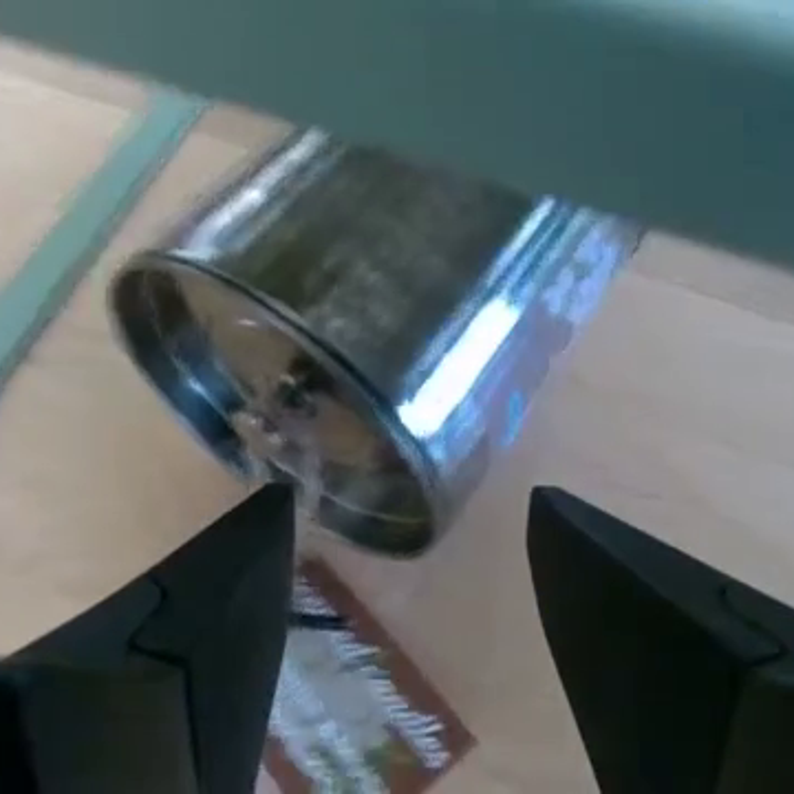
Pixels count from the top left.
Projected onto the approach axis, the distance from the fingertips to the torn label seen at [356, 695] comes to 1.7 centimeters.
In the wrist camera view, aligning the jaws with the torn label seen at [356, 695] takes a move of 1.0 centimeters left and 5.2 centimeters down.
